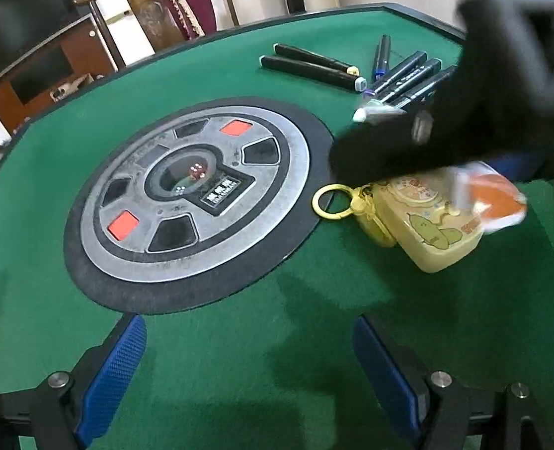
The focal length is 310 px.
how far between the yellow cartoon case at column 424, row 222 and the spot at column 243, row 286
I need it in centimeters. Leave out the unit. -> 9.6
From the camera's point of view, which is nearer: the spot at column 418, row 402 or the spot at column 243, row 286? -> spot at column 418, row 402
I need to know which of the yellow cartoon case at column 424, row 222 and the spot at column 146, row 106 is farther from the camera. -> spot at column 146, row 106
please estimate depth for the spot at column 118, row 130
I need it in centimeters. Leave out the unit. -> 31.4
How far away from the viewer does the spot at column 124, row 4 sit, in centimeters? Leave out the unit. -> 145.6
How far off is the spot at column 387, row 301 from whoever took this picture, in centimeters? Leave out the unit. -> 13.6
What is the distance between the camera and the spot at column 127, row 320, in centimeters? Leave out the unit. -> 9.8
